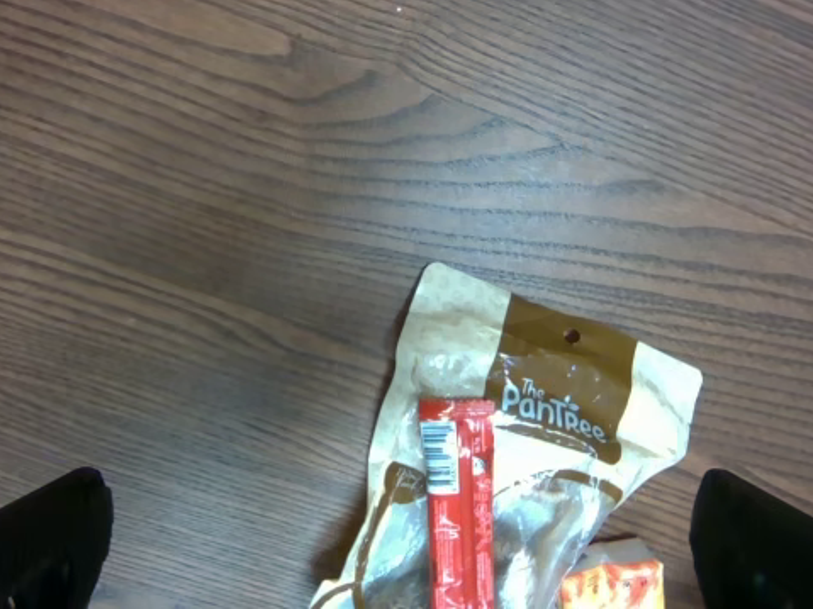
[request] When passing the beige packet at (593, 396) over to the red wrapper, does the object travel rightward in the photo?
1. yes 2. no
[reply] 2
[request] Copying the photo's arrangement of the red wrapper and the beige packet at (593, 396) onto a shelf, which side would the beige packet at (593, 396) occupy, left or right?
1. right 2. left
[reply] 1
